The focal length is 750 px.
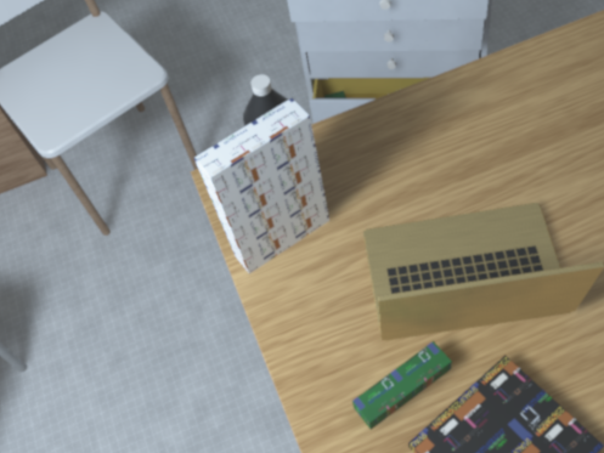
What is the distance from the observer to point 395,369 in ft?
3.903

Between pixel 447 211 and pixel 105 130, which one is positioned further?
pixel 105 130

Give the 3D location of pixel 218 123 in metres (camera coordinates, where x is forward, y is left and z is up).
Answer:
(2.712, 0.302, 0.373)

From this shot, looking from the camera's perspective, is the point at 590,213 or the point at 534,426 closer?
the point at 534,426

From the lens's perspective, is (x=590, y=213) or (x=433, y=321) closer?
(x=433, y=321)

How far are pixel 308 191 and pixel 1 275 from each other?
1576 mm

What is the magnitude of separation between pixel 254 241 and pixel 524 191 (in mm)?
508

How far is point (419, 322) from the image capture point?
1185 millimetres

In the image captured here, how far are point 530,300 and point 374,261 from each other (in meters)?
0.290

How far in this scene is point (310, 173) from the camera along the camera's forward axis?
1254mm

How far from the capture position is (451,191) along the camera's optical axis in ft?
4.590

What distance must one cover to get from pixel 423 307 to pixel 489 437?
221mm

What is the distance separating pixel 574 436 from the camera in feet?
3.632

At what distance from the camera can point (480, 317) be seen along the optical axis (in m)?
1.201

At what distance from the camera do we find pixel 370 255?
133.5 cm

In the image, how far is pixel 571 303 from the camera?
1.188m

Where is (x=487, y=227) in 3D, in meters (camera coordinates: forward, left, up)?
(1.334, -0.333, -0.002)
